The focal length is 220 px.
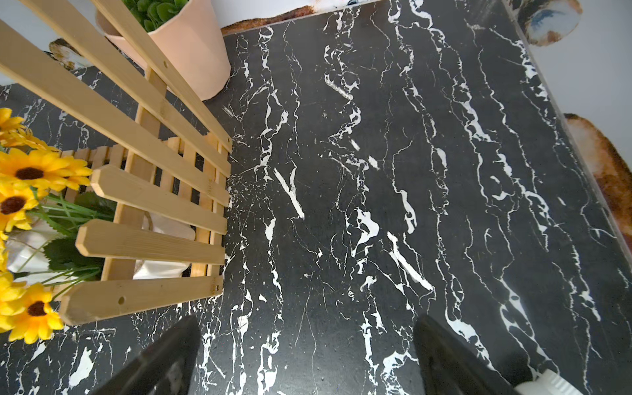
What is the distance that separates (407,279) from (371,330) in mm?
67

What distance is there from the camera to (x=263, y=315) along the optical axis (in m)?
0.27

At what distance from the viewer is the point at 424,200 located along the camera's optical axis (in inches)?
10.84

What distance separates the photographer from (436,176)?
281 millimetres

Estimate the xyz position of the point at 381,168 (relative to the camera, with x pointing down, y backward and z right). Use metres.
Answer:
(-0.039, -0.294, 0.100)

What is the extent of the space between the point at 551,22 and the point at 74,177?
599mm

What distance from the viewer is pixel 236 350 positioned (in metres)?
0.26

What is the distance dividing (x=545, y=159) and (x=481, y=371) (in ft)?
1.08

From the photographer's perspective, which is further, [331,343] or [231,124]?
[231,124]

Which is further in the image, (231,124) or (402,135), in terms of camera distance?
(231,124)

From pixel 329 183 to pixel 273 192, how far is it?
7.9cm

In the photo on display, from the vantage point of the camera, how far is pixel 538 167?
26.6 cm

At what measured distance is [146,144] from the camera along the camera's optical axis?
0.18 metres

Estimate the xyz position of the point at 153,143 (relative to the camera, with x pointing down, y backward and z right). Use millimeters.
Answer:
(-45, -187, -129)

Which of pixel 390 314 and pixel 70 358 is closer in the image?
pixel 390 314

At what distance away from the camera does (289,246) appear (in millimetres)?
285

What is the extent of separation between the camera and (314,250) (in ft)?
0.91
